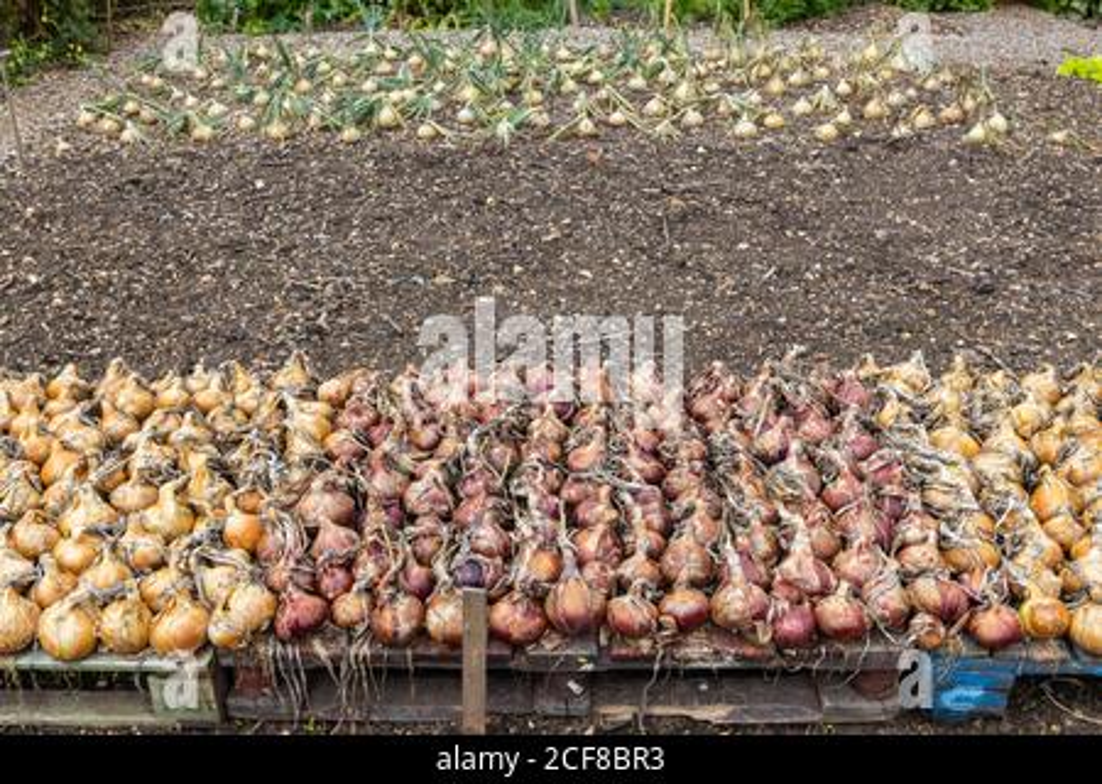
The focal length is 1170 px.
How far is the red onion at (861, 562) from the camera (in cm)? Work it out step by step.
Endpoints: (839, 580), (878, 546)
Physical size: about 11.4 cm
Apparent size = sqrt((878 - 839)^2 + (580 - 546)^2) = 52 px
Depth = focal length * physical size / apparent size = 1170 * 11.4 / 52 = 256.5 cm
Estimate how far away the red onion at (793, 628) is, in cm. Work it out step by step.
Endpoints: (793, 604), (793, 648)
Physical size: about 9.3 cm
Apparent size = 648 - 604 = 44 px
Depth = focal length * physical size / apparent size = 1170 * 9.3 / 44 = 247.3 cm
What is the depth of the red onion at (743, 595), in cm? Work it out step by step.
Endpoints: (733, 549), (733, 631)
Physical size: about 17.4 cm
Apparent size = 631 - 549 = 82 px
Depth = focal length * physical size / apparent size = 1170 * 17.4 / 82 = 248.3 cm
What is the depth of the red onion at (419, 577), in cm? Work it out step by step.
Endpoints: (399, 571), (433, 588)
Physical size: about 8.3 cm
Apparent size = sqrt((433 - 399)^2 + (588 - 571)^2) = 38 px
Depth = focal length * physical size / apparent size = 1170 * 8.3 / 38 = 255.6 cm
